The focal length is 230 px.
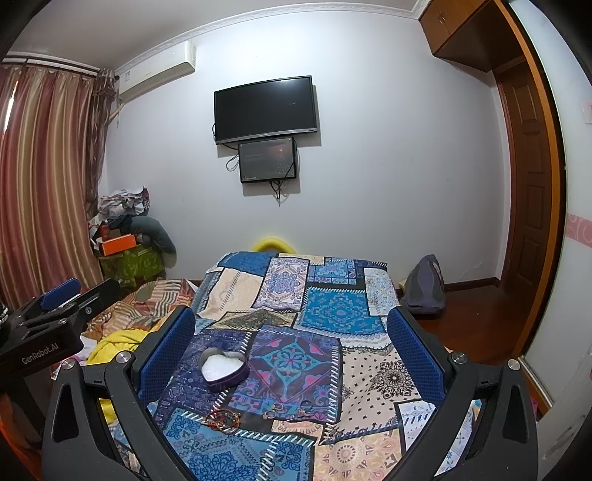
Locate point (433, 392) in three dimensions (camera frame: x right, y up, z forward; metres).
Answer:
(0.059, -0.061, 0.065)

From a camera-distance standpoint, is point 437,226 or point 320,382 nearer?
point 320,382

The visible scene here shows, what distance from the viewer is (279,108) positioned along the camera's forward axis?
1374mm

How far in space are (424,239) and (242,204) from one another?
4.653 feet

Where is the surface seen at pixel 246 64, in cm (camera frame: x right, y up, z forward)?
(-32.4, 140.8, 135.7)

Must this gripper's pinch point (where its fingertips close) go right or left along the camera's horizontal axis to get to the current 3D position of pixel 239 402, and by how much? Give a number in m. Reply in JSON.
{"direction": "left", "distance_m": 0.089}

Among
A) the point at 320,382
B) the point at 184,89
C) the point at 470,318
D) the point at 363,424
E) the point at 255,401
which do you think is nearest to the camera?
the point at 363,424

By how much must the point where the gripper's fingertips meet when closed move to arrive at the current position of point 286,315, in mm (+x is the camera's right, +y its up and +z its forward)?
(-6, -177, 543)

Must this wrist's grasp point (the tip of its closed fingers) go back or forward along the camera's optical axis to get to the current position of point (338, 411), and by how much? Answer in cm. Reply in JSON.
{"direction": "forward", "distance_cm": 18.5}

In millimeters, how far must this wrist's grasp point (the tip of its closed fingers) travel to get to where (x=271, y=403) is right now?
329

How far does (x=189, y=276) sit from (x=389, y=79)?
2.32 metres

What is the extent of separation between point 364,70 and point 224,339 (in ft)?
6.06

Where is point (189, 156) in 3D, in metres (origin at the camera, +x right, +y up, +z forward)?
(-0.790, 0.706, 1.612)

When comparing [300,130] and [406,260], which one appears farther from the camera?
[406,260]

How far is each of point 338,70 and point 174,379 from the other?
6.272ft

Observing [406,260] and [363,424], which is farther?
[406,260]

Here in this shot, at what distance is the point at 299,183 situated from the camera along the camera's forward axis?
5.137ft

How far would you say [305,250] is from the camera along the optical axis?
1695mm

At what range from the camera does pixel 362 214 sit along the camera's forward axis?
1.56 m

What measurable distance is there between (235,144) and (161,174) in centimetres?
72.5

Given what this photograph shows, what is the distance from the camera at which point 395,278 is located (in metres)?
1.66

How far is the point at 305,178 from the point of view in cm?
155.2

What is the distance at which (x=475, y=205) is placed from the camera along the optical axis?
1.39 m

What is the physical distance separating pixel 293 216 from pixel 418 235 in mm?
970

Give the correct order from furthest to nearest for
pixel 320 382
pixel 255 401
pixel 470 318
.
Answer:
pixel 470 318 → pixel 320 382 → pixel 255 401

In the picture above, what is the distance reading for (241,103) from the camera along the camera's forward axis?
4.557 feet

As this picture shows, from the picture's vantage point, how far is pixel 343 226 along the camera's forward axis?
5.271 ft
